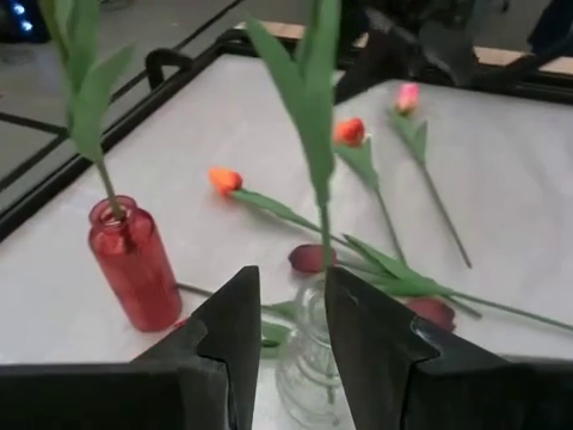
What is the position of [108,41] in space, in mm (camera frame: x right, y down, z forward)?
(-1392, -1355, 2908)

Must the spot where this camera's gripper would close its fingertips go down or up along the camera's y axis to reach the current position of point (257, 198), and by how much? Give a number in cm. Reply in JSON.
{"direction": "up", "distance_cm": 3.9}

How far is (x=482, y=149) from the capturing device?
21.44 inches

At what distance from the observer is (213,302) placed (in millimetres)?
81

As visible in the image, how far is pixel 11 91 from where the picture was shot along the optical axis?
2.380 metres

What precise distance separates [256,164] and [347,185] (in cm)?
12.7

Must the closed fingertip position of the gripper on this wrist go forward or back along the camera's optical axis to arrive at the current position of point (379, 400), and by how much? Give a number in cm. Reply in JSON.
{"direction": "back", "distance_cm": 3.8}

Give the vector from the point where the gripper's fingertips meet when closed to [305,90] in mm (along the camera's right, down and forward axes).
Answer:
(6, -73, 54)

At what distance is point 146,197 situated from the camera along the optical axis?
47.8 centimetres

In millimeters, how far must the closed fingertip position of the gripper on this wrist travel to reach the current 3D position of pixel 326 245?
107

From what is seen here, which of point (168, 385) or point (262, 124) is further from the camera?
point (262, 124)

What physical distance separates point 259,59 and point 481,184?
0.471 m

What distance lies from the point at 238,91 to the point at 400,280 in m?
0.439

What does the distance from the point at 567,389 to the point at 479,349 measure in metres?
0.029

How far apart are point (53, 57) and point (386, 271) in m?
3.194

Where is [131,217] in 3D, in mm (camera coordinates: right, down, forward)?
(-114, 2, 277)

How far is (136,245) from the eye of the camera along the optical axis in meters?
0.279

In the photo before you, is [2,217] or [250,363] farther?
[2,217]

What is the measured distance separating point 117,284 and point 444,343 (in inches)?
11.22

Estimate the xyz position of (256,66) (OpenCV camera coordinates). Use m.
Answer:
(-0.059, -0.280, 0.728)

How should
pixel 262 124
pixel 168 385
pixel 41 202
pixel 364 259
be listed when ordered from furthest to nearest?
pixel 262 124
pixel 41 202
pixel 364 259
pixel 168 385

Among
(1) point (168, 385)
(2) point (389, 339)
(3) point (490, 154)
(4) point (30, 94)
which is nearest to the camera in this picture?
(1) point (168, 385)

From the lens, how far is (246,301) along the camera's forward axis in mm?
82

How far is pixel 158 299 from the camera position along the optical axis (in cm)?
32.4

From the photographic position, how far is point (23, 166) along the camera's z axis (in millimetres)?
1834

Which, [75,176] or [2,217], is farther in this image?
[75,176]

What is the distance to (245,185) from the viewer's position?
1.620 feet
